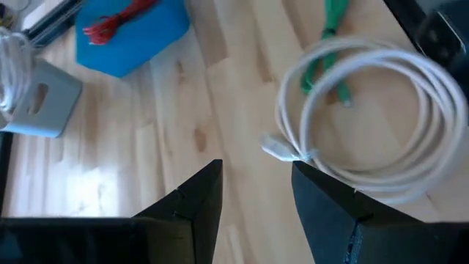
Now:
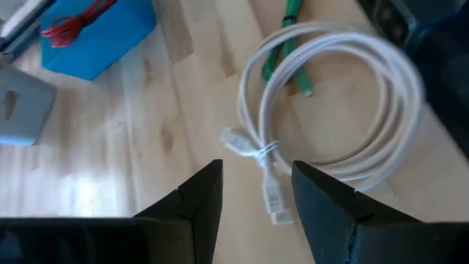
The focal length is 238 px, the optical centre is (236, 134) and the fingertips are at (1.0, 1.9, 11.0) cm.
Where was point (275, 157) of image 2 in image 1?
[316, 164]
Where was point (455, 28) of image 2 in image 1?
out of view
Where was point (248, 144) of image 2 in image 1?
[287, 149]
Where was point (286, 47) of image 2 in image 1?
[327, 59]
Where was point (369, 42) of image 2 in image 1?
[412, 60]
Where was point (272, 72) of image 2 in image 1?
[312, 83]
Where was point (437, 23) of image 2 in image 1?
out of view
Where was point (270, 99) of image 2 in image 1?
[311, 110]
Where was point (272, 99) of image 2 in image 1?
[313, 109]
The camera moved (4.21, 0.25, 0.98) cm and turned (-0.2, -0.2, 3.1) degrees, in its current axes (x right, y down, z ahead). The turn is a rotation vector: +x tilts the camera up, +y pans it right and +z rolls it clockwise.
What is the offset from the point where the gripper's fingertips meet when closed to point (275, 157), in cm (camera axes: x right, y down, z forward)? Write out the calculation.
Match in image 1: (316, 164)
Lens distortion: small
With the camera's turn undone = (316, 164) rotated by (0.2, 0.2, -3.1) degrees = (318, 159)
Disparity in x = 318 - 275 = 43 px
Pixels from centre = 318 - 236 = 82 px
Depth = (focal length × move right - pixels from centre × move ahead) / disparity = (238 × 4.21 - 82 × 0.98) / 43 = (1001.98 - 80.36) / 43 = 921.62 / 43 = 21.4 cm
Right of the camera = (x - centre x) × depth / focal length = (275 - 236) × 21.4 / 238 = 3.5 cm
Down from the camera = (y - centre y) × depth / focal length = (157 - 134) × 21.4 / 238 = 2.1 cm
Offset = (right, down, depth) - fingertips = (3.5, 2.1, 21.4) - (1.0, 1.9, 11.0) = (2.5, 0.2, 10.4) cm
Would closing now pinch that exact spot? no
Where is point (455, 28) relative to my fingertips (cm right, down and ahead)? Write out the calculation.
Match in image 1: out of view, so can't triangulate
Depth ≈ 17.7 cm
Right of the camera ≈ 16.5 cm
Down from the camera ≈ -8.0 cm
Offset = (right, down, depth) - fingertips = (16.5, -8.0, 17.7) - (1.0, 1.9, 11.0) = (15.5, -9.9, 6.7) cm
Would closing now pinch that exact spot? no
